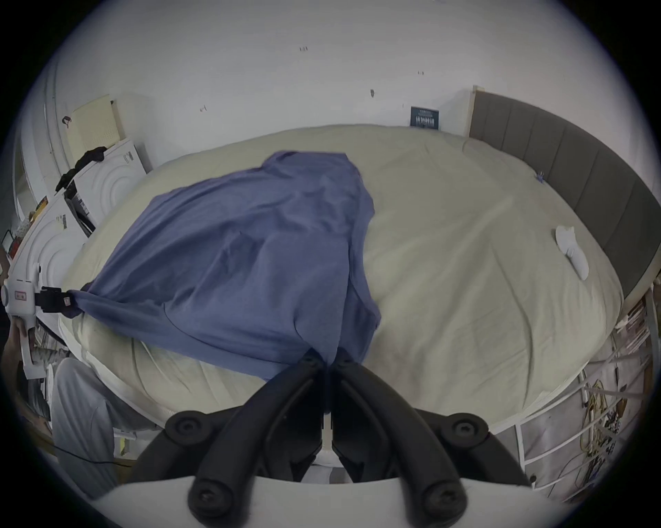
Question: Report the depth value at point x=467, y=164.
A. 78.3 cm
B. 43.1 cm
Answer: B. 43.1 cm

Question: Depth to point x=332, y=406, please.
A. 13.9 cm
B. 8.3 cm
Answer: B. 8.3 cm

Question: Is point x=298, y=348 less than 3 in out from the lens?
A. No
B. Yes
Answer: A. No

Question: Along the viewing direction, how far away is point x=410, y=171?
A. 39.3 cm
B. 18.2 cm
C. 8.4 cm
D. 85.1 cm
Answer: A. 39.3 cm

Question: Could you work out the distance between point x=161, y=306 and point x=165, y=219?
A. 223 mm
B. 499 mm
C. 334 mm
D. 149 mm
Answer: A. 223 mm

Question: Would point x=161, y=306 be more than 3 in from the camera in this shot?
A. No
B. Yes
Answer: B. Yes

